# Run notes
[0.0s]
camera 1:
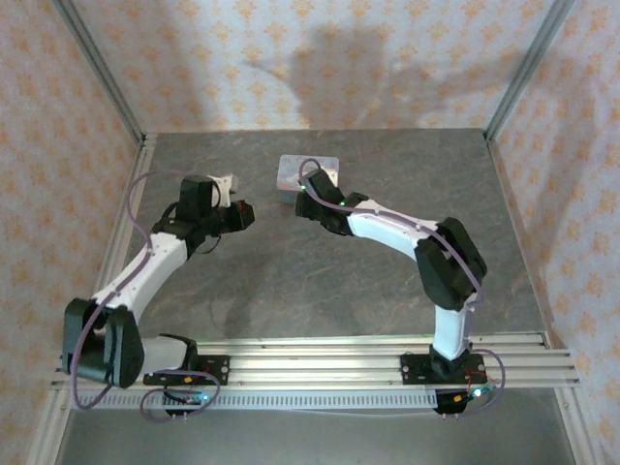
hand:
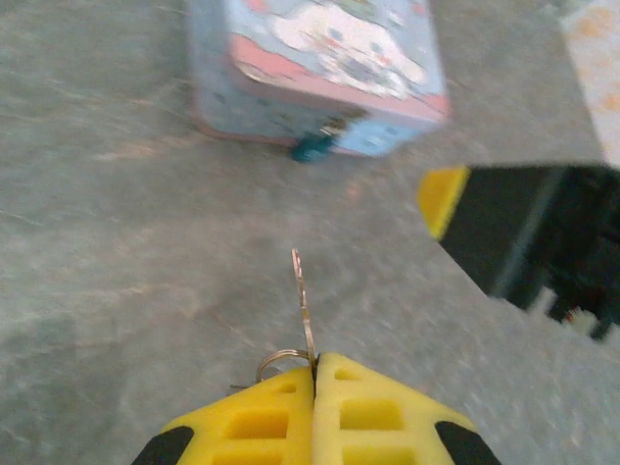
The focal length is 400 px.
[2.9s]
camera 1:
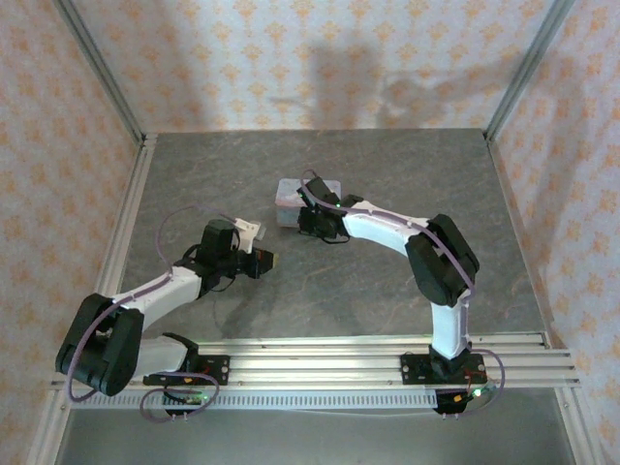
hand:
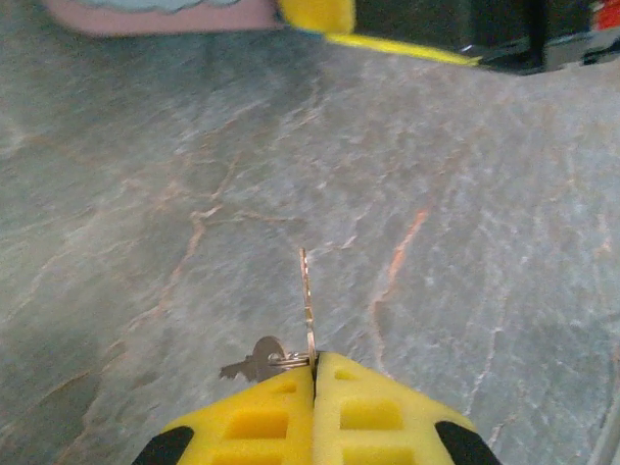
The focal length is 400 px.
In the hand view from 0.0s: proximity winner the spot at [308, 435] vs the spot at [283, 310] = The spot at [308, 435].
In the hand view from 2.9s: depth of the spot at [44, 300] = 13.0 cm.
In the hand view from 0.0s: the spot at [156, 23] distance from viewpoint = 26.8 cm.
